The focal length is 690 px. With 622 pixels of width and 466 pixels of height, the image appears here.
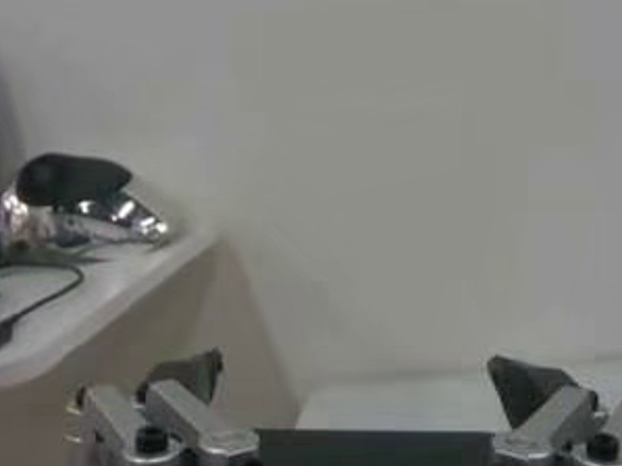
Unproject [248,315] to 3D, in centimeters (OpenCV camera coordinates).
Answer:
(-7.0, 9.3, 79.2)

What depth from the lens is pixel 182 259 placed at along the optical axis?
0.668m

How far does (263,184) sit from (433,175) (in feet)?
0.604

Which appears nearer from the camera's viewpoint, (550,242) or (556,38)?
(556,38)

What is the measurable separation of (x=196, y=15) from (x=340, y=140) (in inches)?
7.92

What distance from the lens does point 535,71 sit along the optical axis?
653 mm

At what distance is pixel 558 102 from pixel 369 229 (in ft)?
0.758

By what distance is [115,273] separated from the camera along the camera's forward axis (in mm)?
616

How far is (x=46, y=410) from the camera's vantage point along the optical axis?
34.85 inches

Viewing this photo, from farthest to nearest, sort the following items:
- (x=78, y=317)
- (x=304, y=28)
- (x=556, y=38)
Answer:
(x=304, y=28) > (x=556, y=38) > (x=78, y=317)

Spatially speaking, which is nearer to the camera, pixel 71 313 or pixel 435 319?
pixel 71 313

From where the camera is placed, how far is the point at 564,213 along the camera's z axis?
2.239ft

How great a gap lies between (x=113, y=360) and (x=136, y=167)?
243 mm

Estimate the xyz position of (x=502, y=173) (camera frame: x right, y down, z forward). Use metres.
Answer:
(0.195, -0.061, 0.686)

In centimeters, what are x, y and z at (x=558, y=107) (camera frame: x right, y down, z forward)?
(24.3, -12.3, 65.7)

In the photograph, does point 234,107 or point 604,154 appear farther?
point 234,107

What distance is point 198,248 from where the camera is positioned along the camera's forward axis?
702mm

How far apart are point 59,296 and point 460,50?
1.423ft

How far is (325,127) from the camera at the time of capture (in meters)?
0.715

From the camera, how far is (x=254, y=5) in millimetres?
699

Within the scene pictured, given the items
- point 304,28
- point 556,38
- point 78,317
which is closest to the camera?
point 78,317

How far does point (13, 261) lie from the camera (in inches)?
28.70

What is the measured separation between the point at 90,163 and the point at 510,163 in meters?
0.430
